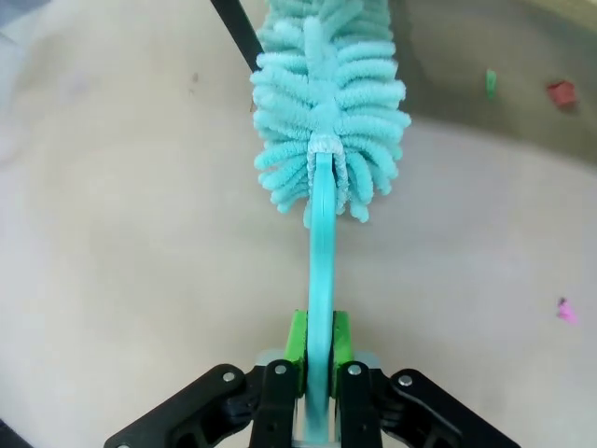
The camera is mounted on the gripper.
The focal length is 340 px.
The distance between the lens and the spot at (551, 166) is 7.9 inches.
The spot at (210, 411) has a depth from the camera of 3.5 inches.
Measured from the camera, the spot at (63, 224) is 10.3 inches away.
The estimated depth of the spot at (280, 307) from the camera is 8.8 inches.
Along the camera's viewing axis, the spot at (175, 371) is 9.1 inches out.
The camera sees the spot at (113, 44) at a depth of 10.7 inches.
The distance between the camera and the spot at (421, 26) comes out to 8.9 inches.
